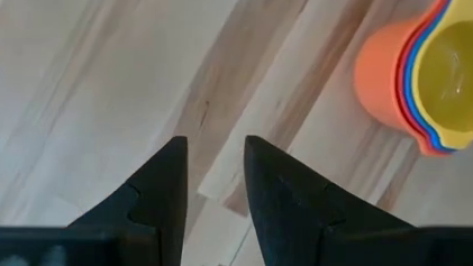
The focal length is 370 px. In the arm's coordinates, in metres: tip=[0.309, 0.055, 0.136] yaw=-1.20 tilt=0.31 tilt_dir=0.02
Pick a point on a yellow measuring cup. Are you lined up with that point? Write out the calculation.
Yellow measuring cup: pixel (470, 81)
Going straight down, the gripper lands at: (178, 106)
Gap right in the picture ≈ 0.191 m
Gap up in the picture ≈ 0.018 m
Picture right, in the arm's axes = (cos(yaw), sin(yaw)) = (cos(-1.20), sin(-1.20)) = (0.362, -0.932)
Picture up, in the arm's axes = (-sin(yaw), cos(yaw)) = (0.932, 0.362)
Move = gap right * picture right + gap up * picture up = 0.191 * (0.362, -0.932) + 0.018 * (0.932, 0.362) = (0.086, -0.171) m
Target = tip + move = (0.309, 0.055) + (0.086, -0.171) = (0.395, -0.116) m
Length of the move = sqrt(0.086^2 + (-0.171)^2) = 0.191 m
Lined up (within 0.02 m)? 0.191 >= 0.02, so no
